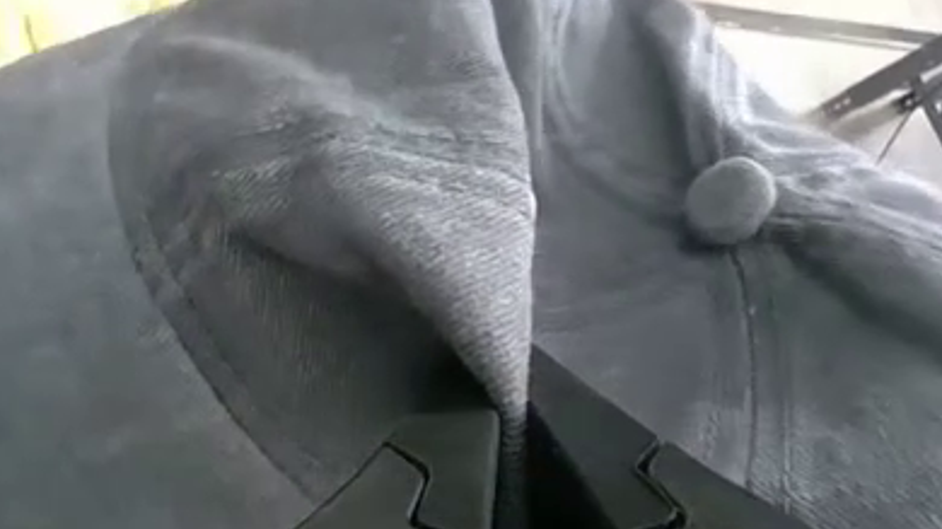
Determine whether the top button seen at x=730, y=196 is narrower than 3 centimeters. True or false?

True

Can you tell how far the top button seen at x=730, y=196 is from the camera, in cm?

Roughly 12.8 centimeters

